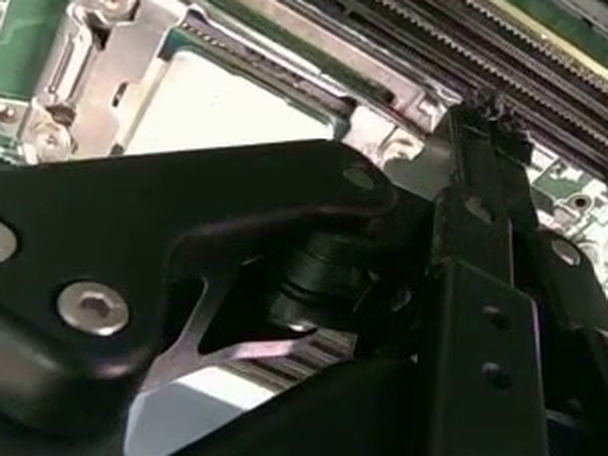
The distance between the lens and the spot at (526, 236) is 5.0 in.
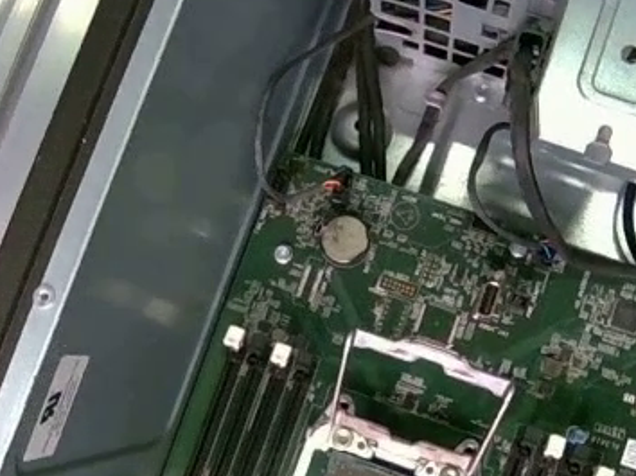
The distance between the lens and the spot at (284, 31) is 11.0 in.
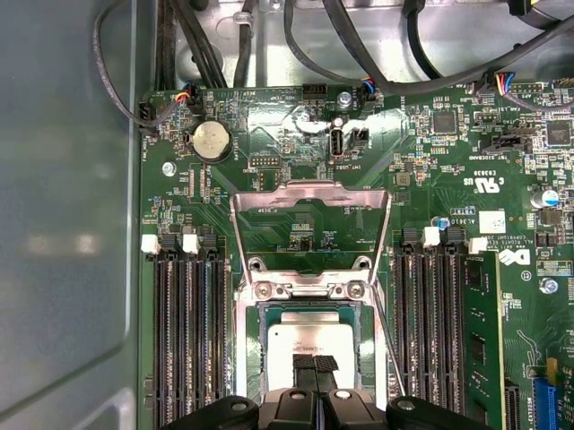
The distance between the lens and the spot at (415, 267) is 7.0 in.
